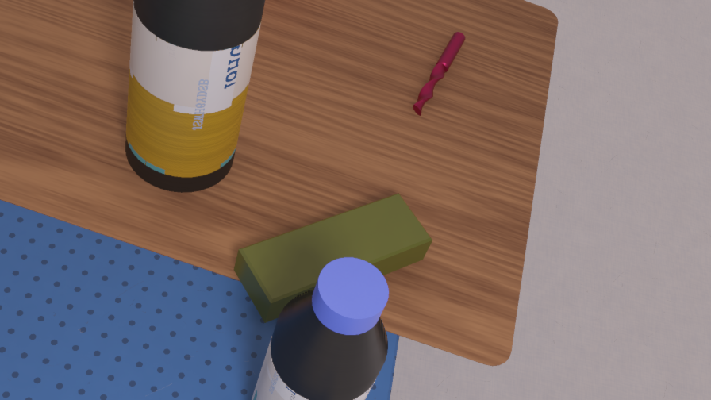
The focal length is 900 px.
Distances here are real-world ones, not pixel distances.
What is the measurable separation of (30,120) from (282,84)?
0.169 metres

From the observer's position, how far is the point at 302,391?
0.395 m

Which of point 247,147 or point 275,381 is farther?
point 247,147

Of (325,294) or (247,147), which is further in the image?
(247,147)

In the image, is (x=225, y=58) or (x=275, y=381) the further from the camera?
(x=225, y=58)

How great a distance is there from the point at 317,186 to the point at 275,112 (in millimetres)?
67

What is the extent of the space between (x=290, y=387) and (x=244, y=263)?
0.124 metres

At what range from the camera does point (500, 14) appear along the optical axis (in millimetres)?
740

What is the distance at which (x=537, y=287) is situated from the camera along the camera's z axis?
1401 millimetres

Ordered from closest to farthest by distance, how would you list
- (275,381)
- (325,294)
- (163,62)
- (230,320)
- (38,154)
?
(325,294) < (275,381) < (163,62) < (230,320) < (38,154)

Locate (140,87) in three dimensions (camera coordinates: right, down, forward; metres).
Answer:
(-0.119, -0.062, 0.499)

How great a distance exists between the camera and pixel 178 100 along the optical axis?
0.491 metres

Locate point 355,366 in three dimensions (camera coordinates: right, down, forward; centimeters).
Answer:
(0.0, 7.1, 38.6)

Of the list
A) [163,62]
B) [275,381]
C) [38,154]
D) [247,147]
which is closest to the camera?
[275,381]

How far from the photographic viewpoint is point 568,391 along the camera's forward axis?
1296 millimetres

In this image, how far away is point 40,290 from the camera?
1.610ft

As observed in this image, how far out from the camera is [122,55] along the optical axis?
61.2cm

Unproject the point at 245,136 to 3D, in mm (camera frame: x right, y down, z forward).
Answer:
(-72, -42, 593)

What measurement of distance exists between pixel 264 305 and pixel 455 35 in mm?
296

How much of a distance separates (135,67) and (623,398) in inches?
40.46

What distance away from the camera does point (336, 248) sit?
0.524 metres

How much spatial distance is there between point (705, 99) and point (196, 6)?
61.45 inches

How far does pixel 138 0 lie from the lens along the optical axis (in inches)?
18.11
